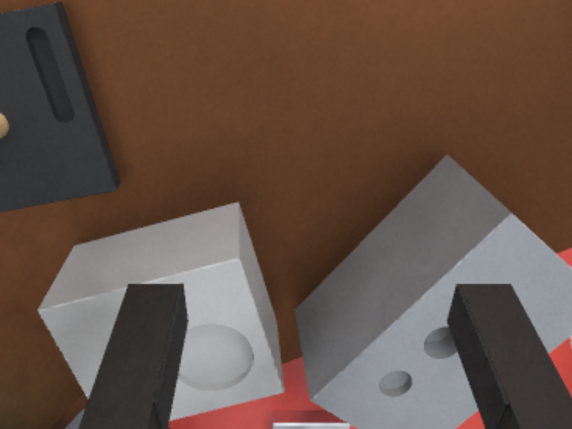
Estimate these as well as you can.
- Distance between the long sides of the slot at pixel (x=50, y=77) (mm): 8
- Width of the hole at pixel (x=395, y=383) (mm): 13
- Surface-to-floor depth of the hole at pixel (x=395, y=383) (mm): 4
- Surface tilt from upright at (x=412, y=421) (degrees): 90
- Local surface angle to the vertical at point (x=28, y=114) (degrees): 90
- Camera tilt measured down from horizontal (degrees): 65
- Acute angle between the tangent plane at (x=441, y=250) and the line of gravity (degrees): 0
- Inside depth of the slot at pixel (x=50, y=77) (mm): 5
